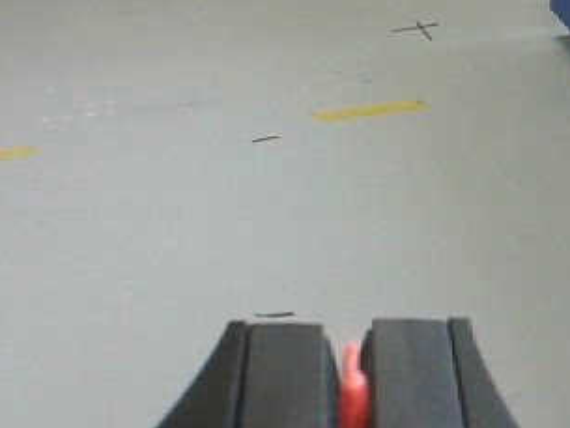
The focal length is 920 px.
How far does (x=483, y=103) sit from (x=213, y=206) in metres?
0.73

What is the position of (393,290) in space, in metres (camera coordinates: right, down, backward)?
(0.198, 0.139, -1.685)

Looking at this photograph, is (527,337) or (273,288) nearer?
(527,337)

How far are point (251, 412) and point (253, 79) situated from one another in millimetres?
2317

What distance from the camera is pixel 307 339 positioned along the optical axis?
4.44 inches

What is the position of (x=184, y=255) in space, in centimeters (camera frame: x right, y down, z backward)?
(-19.4, 7.8, -181.2)

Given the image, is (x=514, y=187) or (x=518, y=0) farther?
(x=518, y=0)

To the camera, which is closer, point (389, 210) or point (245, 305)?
point (245, 305)

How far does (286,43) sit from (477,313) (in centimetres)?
117.4

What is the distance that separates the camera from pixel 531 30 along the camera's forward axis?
8.248 feet

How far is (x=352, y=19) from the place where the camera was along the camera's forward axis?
2.64 m

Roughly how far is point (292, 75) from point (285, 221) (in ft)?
2.05

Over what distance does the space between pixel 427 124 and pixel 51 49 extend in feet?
3.63

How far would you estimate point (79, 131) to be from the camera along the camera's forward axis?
2222mm

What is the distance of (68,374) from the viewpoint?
1.58m

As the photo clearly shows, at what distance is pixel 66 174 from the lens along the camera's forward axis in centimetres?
207.2

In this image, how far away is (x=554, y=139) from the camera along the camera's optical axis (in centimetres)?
205.2

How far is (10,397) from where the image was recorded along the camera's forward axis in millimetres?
1553

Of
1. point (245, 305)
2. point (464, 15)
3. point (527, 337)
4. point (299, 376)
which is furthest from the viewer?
point (464, 15)

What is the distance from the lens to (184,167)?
2.07 meters

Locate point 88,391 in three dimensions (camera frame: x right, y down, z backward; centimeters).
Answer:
(-31.4, 28.4, -154.7)

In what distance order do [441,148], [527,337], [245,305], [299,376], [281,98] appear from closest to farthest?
[299,376]
[527,337]
[245,305]
[441,148]
[281,98]

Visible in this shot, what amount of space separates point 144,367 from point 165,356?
0.127 ft
